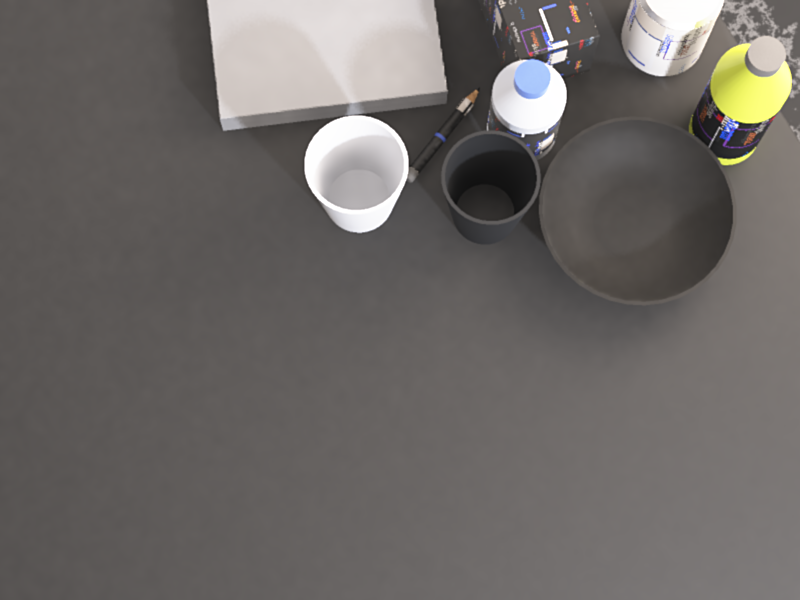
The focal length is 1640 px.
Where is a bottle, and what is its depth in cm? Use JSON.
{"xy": [742, 99], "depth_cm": 133.0}
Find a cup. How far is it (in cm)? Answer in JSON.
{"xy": [356, 171], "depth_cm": 145.1}
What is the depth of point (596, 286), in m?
1.405
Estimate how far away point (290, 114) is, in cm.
144.7
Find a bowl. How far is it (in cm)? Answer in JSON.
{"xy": [637, 210], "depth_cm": 144.3}
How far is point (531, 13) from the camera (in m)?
1.408
